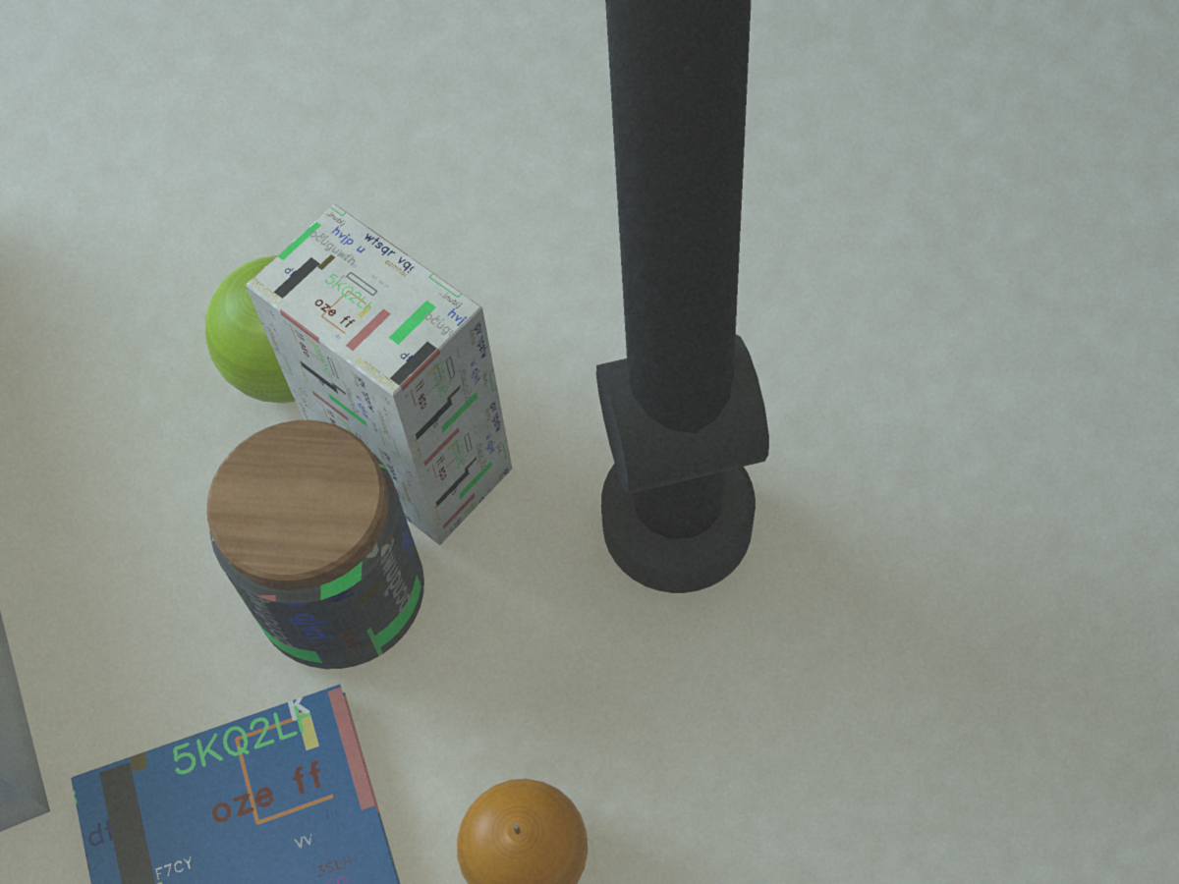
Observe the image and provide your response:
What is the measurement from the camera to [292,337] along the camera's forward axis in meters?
0.677

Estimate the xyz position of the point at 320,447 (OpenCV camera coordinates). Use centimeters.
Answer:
(-12.2, 0.2, 67.8)

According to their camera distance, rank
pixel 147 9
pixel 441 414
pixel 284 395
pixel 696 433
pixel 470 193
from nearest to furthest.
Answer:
1. pixel 696 433
2. pixel 441 414
3. pixel 284 395
4. pixel 470 193
5. pixel 147 9

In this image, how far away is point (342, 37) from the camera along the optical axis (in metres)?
0.946

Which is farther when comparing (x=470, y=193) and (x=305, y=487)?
(x=470, y=193)

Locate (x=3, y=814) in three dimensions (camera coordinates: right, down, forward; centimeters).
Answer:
(-27.6, 17.5, 70.1)

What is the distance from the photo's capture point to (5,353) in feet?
2.769

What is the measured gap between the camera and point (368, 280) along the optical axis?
2.182ft

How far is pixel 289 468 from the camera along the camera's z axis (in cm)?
67.3

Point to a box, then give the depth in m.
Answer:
[388,364], 0.644 m

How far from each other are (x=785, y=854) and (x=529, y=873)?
0.420ft

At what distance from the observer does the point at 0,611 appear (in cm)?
77.0

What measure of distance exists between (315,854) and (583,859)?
12.7cm

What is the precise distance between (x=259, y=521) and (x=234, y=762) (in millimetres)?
132

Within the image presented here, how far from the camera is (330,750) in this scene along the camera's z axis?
71.5 cm

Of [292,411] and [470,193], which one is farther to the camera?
[470,193]

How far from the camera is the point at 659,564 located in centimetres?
73.2

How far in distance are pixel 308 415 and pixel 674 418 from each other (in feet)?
0.731
